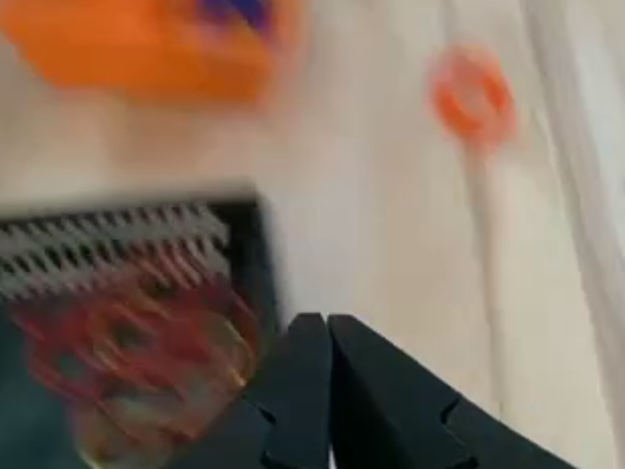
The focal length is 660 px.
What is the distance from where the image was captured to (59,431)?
10.33 inches

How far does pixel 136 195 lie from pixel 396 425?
28.1 cm

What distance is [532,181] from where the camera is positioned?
353 mm

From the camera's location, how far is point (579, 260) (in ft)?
1.080

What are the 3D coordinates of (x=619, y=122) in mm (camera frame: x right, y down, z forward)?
(171, -63, 380)

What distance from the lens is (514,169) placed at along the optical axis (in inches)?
14.04

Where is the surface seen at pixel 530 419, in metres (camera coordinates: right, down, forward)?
(0.091, 0.078, 0.286)

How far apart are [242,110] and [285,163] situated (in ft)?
0.136

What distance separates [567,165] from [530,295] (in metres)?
0.086

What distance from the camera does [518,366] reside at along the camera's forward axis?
0.298m

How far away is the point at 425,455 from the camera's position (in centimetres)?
6.4

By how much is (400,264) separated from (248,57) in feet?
0.407

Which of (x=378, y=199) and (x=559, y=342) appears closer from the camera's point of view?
(x=559, y=342)

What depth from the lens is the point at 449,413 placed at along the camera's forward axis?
7.3cm

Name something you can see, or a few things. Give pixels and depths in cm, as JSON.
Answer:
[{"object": "table", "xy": [388, 287], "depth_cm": 31.4}]

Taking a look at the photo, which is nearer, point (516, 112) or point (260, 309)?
point (260, 309)

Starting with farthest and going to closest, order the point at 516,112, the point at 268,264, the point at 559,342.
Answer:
the point at 516,112
the point at 559,342
the point at 268,264

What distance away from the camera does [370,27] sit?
0.408 metres
